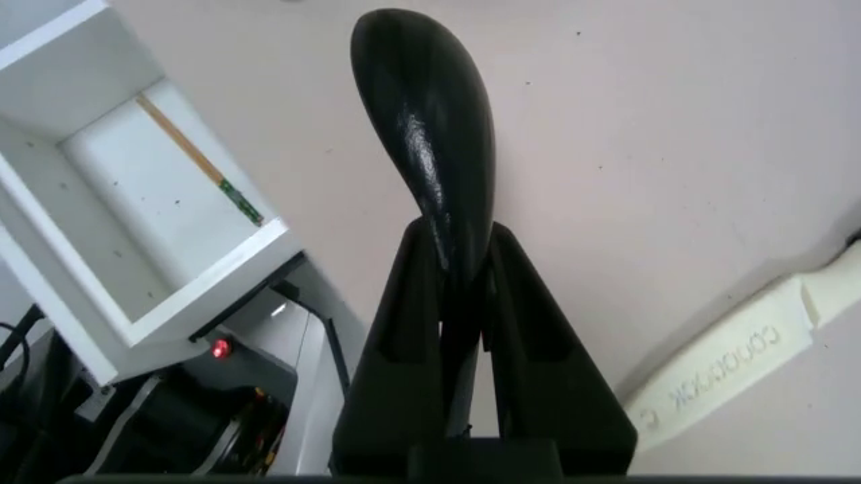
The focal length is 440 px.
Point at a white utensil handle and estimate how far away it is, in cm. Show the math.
Position in the image: (747, 356)
Endpoints: (726, 314), (767, 376)
Size in the image = √((767 − 726)² + (376 − 314)²) = 74 px
Physical size ≈ 2.8 cm
Distance from the camera = focal length × physical size / size in the image = 440 × 2.8 / 74 = 16.6 cm
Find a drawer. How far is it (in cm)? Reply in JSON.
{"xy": [148, 230], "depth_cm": 56.3}
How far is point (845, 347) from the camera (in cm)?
19.0
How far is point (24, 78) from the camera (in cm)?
45.4
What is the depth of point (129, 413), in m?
0.675
